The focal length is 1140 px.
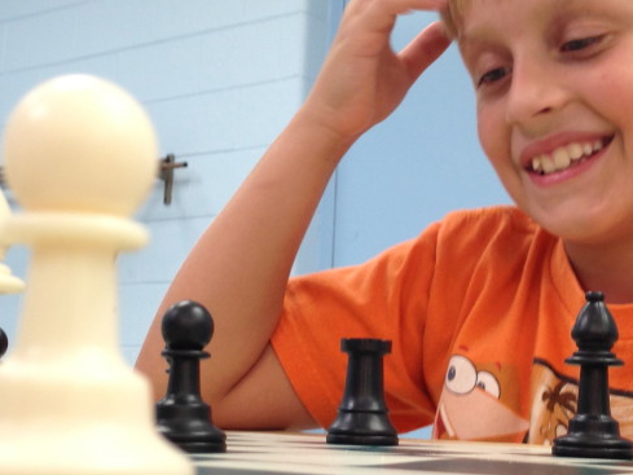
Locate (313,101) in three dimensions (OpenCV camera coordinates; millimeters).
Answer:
(-3, -170, 1436)

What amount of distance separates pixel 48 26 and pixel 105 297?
3787 mm

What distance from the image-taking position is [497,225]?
4.69 feet

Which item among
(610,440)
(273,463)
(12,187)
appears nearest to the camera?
(12,187)

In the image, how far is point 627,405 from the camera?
1.04 metres

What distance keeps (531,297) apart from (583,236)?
0.40ft

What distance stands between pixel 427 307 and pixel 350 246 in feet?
6.06

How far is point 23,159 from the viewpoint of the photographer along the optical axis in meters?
0.36

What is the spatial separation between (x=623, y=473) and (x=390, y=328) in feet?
2.59

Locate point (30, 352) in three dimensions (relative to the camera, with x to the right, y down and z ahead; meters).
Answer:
(-0.09, 0.04, 0.36)

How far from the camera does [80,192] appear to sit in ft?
1.19

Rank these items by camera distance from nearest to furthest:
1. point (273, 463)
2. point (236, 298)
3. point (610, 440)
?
point (273, 463)
point (610, 440)
point (236, 298)

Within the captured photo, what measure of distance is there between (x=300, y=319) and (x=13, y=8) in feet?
10.1

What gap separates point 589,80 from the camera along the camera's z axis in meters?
1.17

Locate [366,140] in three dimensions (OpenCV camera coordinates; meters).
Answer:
(0.14, -0.27, 3.17)

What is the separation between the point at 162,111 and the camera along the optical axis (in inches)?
141

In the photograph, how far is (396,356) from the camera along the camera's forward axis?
4.52ft

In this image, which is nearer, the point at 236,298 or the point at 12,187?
the point at 12,187

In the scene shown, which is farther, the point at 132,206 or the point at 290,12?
the point at 290,12

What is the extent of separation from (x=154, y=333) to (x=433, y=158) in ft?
6.03

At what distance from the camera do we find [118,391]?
35 cm

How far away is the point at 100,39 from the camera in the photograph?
381 centimetres

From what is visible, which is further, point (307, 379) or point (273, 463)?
point (307, 379)
